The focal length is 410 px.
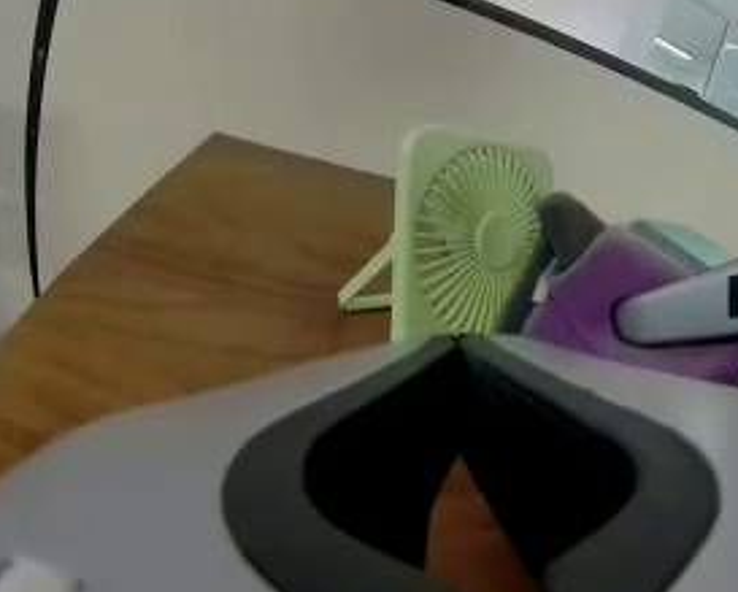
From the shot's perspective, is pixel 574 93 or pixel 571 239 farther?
pixel 574 93

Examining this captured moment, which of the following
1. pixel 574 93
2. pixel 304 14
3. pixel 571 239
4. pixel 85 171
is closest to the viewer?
pixel 571 239

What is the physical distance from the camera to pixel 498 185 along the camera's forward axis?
235 millimetres

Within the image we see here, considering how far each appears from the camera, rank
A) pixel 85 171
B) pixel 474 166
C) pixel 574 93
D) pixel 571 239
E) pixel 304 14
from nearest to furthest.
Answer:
pixel 571 239
pixel 474 166
pixel 304 14
pixel 574 93
pixel 85 171

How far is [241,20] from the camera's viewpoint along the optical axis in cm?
42.5

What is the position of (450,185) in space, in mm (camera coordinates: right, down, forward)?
(44, -60, 219)

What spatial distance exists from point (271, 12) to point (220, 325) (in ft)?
1.27

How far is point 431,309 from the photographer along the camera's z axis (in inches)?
8.97

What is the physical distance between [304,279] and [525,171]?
0.18 meters

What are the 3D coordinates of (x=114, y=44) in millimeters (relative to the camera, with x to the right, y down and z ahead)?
(-348, -288, 436)

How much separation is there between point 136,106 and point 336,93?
271 millimetres

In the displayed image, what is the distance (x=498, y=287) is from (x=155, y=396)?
0.20 meters

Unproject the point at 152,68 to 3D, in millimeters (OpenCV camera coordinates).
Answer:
(-294, -265, 457)

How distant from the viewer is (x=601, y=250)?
18.5 centimetres

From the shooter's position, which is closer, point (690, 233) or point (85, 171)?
point (85, 171)

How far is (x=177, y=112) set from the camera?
0.49 metres

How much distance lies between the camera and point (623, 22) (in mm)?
2556

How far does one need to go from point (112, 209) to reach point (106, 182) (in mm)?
42

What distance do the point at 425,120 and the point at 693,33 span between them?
164.56 inches

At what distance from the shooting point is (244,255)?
0.32 m

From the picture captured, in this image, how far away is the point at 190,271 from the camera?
291mm

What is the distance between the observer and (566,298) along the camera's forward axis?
195 millimetres

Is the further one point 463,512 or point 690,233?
point 690,233
